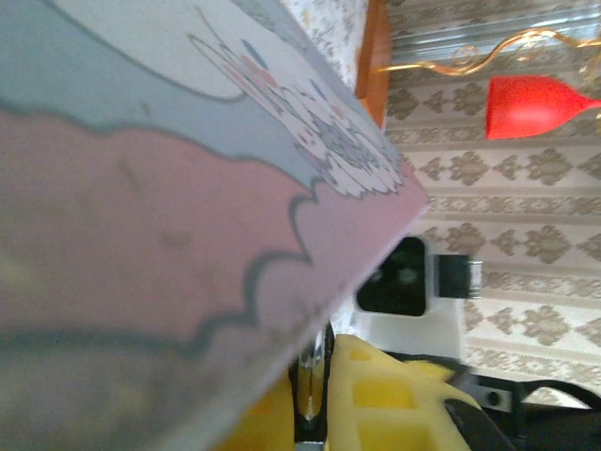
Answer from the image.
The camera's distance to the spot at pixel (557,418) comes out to 0.197 meters.
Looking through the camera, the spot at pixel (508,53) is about 0.705 meters away.
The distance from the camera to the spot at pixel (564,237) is 0.635 meters.
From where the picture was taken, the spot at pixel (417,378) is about 0.071 meters away.
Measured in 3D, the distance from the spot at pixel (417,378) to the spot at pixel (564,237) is 0.712 meters.
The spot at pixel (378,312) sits 0.196 meters from the camera.
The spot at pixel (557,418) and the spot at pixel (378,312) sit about 0.114 meters from each other.
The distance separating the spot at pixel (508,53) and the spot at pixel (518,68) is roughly 0.038 meters.
